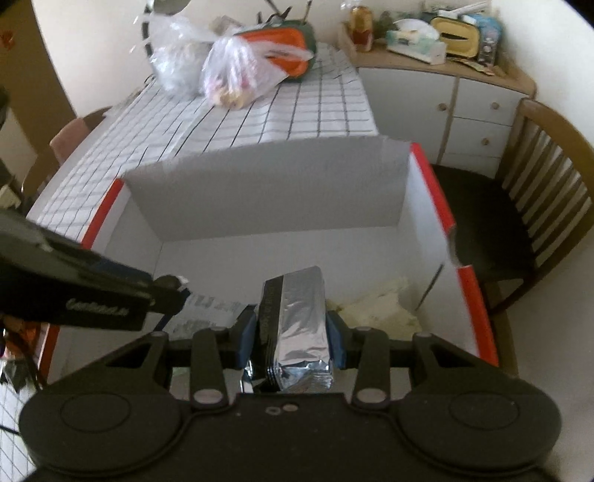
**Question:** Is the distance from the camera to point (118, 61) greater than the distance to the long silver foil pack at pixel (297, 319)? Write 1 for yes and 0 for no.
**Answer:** 1

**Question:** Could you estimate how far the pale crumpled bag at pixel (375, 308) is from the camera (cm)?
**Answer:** 18.5

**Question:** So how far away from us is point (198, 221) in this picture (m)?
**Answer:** 0.278

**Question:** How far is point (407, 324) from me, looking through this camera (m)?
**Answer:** 0.176

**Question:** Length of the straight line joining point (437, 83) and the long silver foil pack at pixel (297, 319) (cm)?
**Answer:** 75.7

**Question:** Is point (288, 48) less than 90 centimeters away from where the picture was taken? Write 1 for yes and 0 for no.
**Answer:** 1

